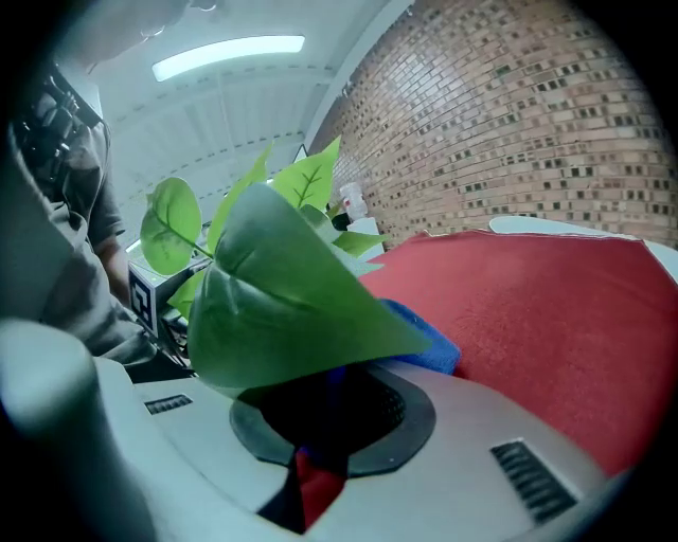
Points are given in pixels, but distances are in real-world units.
The spot at (475, 213) is how far from the spot at (447, 183)?
Answer: roughly 0.37 m
Along the viewing direction, how far away is the spot at (376, 213)?
Answer: roughly 2.23 m
Could you estimate how far the spot at (313, 133) is from the camera?
Answer: roughly 2.59 m
Along the viewing direction, how far away is the spot at (386, 212)?
Answer: roughly 2.05 m
what depth is the spot at (447, 183) at
Answer: roughly 1.17 m
what's the gap in depth from the spot at (475, 213) to the spot at (338, 218)
Answer: roughly 1.65 m
